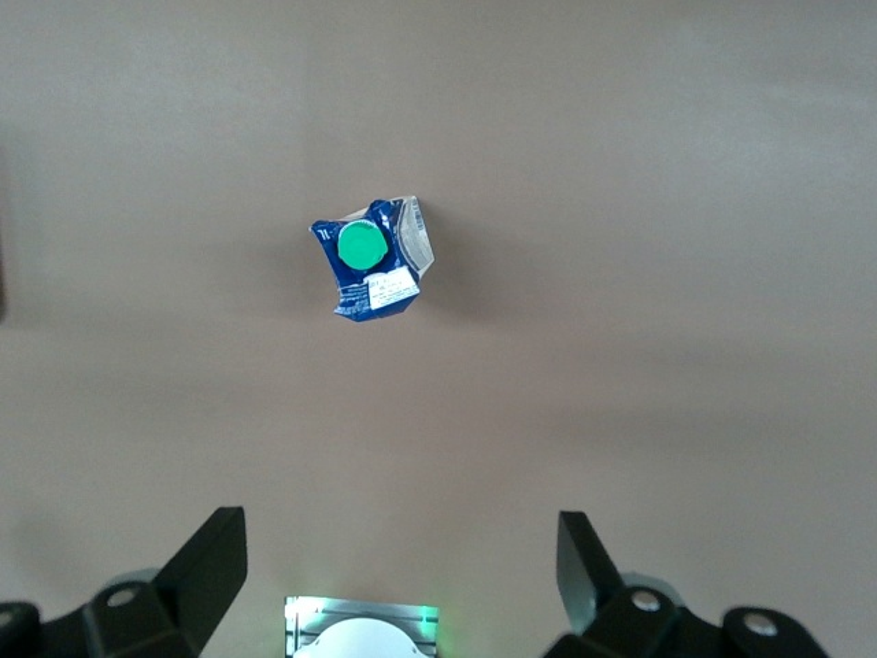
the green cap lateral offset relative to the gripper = 4.1 cm left
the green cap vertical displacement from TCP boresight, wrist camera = 9.3 cm up
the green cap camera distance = 36.2 cm
